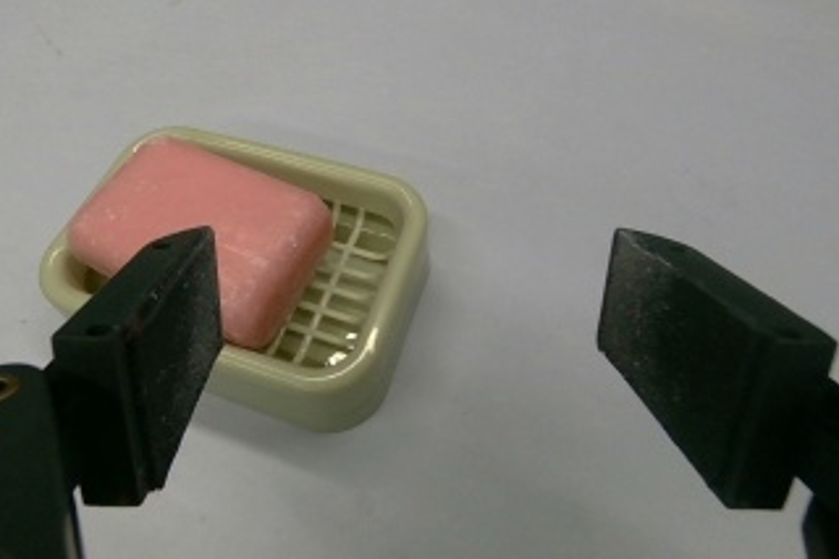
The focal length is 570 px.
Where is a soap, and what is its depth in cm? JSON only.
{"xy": [176, 190], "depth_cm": 18.9}
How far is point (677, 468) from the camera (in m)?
0.17
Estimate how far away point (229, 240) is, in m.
0.18
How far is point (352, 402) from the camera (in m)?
0.17
